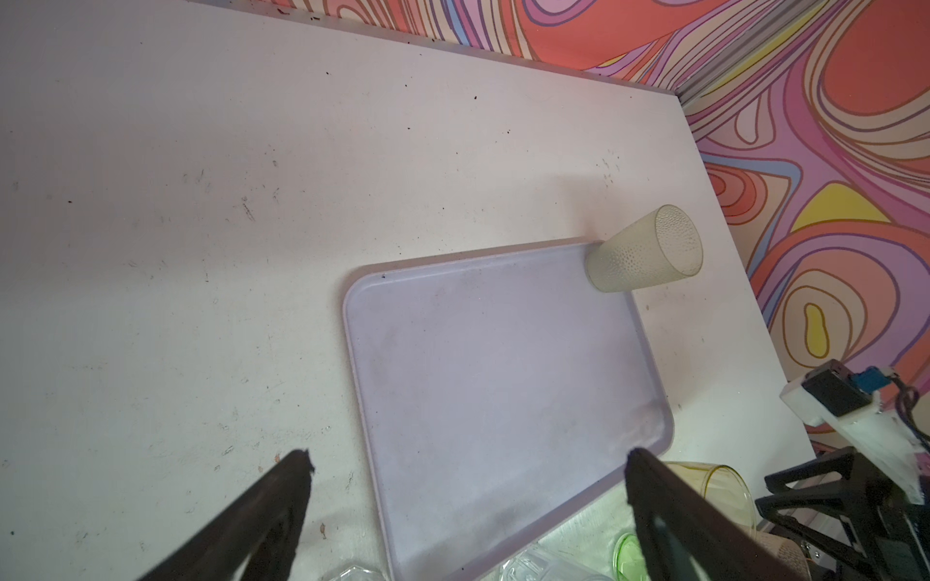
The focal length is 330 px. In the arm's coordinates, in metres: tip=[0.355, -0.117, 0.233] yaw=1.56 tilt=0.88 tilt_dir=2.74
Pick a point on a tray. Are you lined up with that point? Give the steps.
Tray: at (503, 352)
Going straight down, the gripper lands at: (357, 428)
Gap right in the image ≈ 0.145 m
Gap up in the image ≈ 0.069 m
Image right, in the arm's axes = (cos(yaw), sin(yaw)) = (cos(1.56), sin(1.56)) = (0.011, 1.000)
Image up, in the arm's axes = (-sin(yaw), cos(yaw)) = (-1.000, 0.011)
Move = gap right × image right + gap up × image up = 0.145 × (0.011, 1.000) + 0.069 × (-1.000, 0.011) = (-0.067, 0.146) m
Goal = tip + move = (0.355, -0.117) + (-0.067, 0.146) = (0.288, 0.029) m
Distance to move = √((-0.067)² + 0.146²) = 0.161 m
Lined up (within 0.02 m)? 0.161 ≥ 0.02, so no
